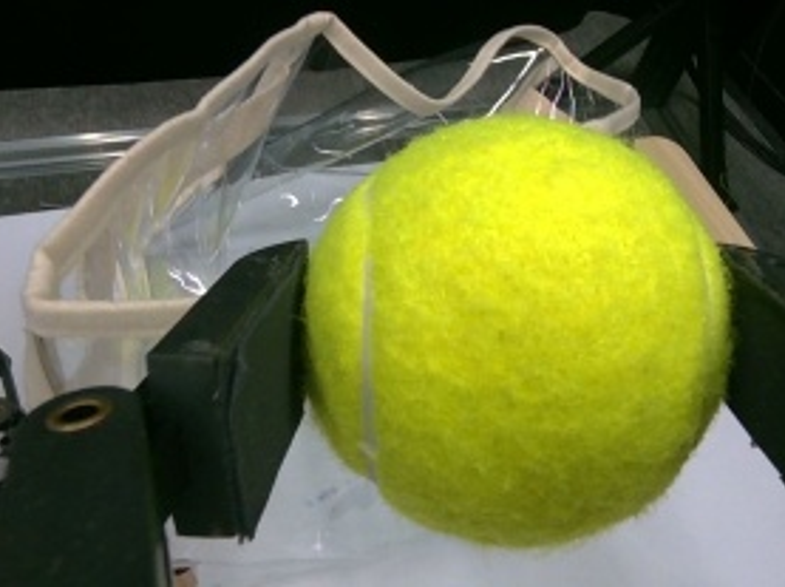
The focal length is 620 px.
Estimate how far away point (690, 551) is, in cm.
33.4
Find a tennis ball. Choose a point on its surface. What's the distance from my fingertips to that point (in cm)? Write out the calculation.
Where the fingertips would meet: at (506, 282), depth ~ 11.2 cm
Tennis ball: at (520, 307), depth ~ 7.1 cm
Forward = object depth - fingertip depth = 7.1 - 11.2 = -4.1 cm
Right of the fingertips ~ -0.2 cm
Down from the fingertips ~ 0.1 cm
Distance = sqrt(forward**2 + right**2 + down**2) = sqrt((-4.1)**2 + (-0.2)**2 + 0.1**2) = 4.1 cm
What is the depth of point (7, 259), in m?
0.364
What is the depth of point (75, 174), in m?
1.243
